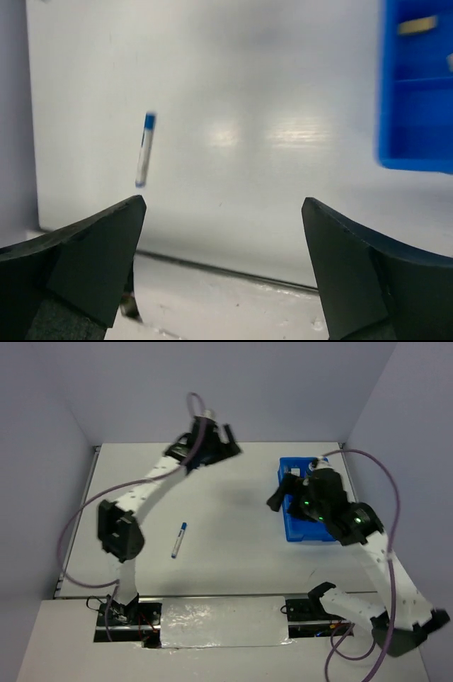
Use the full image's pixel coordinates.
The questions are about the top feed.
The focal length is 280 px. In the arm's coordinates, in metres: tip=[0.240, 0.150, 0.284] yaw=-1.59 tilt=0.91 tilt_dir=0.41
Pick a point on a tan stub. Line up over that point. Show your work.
Tan stub: at (416, 26)
Going straight down, the gripper lands at: (322, 170)
Offset right in the picture ≈ 0.105 m
Offset up in the picture ≈ 0.169 m
Picture right, in the arm's axes = (cos(yaw), sin(yaw)) = (cos(-1.59), sin(-1.59)) = (-0.019, -1.000)
Picture up, in the arm's axes = (-sin(yaw), cos(yaw)) = (1.000, -0.019)
Move = offset right × picture right + offset up × picture up = 0.105 × (-0.019, -1.000) + 0.169 × (1.000, -0.019) = (0.167, -0.108) m
Goal = tip + move = (0.240, 0.150) + (0.167, -0.108) = (0.407, 0.042) m
Distance to move = √(0.167² + (-0.108)²) = 0.199 m
Lined up already (within 0.02 m)? 0.199 ≥ 0.02, so no
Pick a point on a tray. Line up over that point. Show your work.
Tray: at (417, 134)
Going straight down, the gripper lands at: (322, 170)
Offset right in the picture ≈ 0.112 m
Offset up in the picture ≈ 0.048 m
Picture right, in the arm's axes = (cos(yaw), sin(yaw)) = (cos(-1.59), sin(-1.59)) = (-0.019, -1.000)
Picture up, in the arm's axes = (-sin(yaw), cos(yaw)) = (1.000, -0.019)
Move = offset right × picture right + offset up × picture up = 0.112 × (-0.019, -1.000) + 0.048 × (1.000, -0.019) = (0.046, -0.113) m
Goal = tip + move = (0.240, 0.150) + (0.046, -0.113) = (0.286, 0.037) m
Distance to move = √(0.046² + (-0.113)²) = 0.122 m
Lined up already (within 0.02 m)? 0.122 ≥ 0.02, so no
